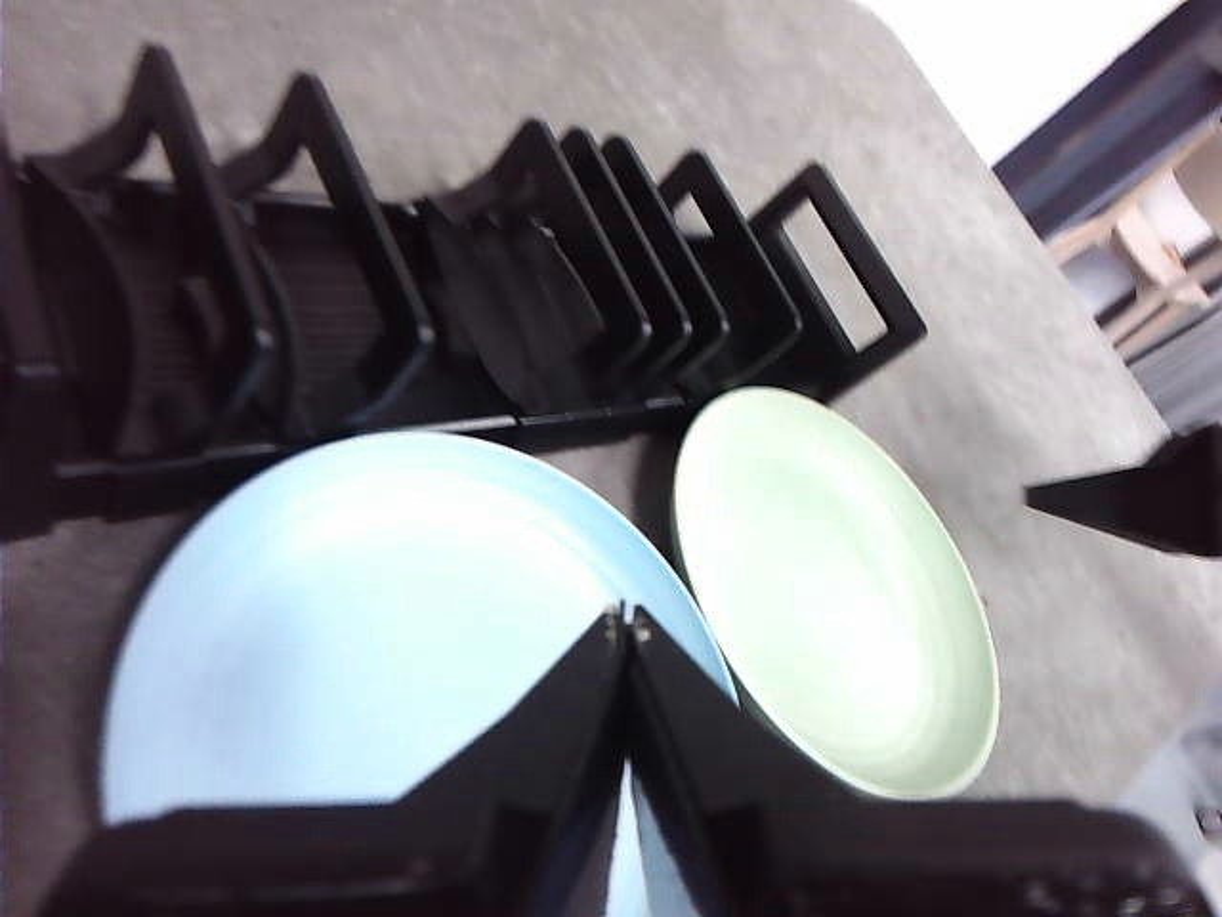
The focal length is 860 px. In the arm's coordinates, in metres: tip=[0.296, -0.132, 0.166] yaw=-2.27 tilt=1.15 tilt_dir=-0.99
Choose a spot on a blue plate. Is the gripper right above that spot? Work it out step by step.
Blue plate: pixel (363, 614)
Where the gripper would land: (309, 881)
Gap right in the image ≈ -0.002 m
Gap up in the image ≈ 0.080 m
Image right, in the arm's axes = (cos(yaw), sin(yaw)) = (cos(-2.27), sin(-2.27)) = (-0.644, -0.765)
Image up, in the arm's axes = (-sin(yaw), cos(yaw)) = (0.765, -0.644)
Move = gap right × image right + gap up × image up = -0.002 × (-0.644, -0.765) + 0.080 × (0.765, -0.644) = (0.062, -0.050) m
Target = tip + move = (0.296, -0.132) + (0.062, -0.050) = (0.358, -0.182) m
Length of the move = √(0.062² + (-0.050)²) = 0.080 m
Lined up (within 0.02 m)? 0.080 ≥ 0.02, so no
